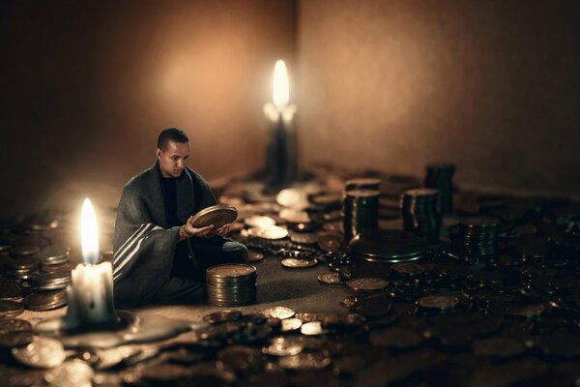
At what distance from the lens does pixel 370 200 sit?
5.55m

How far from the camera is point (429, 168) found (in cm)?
641

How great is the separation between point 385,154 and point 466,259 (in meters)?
3.46

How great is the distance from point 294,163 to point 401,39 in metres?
1.92

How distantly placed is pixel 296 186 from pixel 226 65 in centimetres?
163

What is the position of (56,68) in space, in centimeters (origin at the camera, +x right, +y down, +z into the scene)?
(-212, -114, 612)

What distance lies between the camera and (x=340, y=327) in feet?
12.5

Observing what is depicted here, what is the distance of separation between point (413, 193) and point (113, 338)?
2.87 meters

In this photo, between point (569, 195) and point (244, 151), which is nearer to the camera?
point (569, 195)

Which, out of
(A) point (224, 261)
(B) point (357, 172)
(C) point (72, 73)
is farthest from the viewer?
(B) point (357, 172)

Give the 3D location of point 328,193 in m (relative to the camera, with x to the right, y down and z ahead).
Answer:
(0.40, 0.01, 7.07)

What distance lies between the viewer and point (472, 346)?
11.5 ft

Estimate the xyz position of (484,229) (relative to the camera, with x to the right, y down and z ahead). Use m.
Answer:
(1.47, 0.27, 5.10)

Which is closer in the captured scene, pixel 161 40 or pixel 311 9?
pixel 161 40

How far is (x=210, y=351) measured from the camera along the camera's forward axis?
11.6 ft

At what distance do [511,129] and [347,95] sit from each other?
2.16m

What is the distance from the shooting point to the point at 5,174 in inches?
234

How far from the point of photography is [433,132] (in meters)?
7.82

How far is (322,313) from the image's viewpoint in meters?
3.96

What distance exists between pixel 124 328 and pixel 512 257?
2.90 m

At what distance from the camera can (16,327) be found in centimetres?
381

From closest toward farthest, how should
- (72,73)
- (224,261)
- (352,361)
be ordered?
(352,361)
(224,261)
(72,73)
